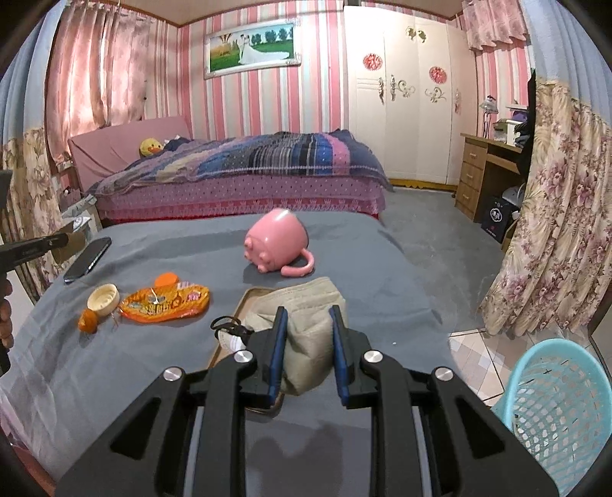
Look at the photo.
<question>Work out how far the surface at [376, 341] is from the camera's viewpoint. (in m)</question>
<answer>0.221 m</answer>
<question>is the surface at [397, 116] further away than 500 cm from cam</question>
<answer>No</answer>
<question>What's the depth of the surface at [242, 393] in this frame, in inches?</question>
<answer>2.4 in</answer>
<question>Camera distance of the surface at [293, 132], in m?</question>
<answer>2.567 m</answer>
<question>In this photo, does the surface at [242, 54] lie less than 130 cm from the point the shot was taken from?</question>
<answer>No</answer>
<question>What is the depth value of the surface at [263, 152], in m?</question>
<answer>1.195 m</answer>
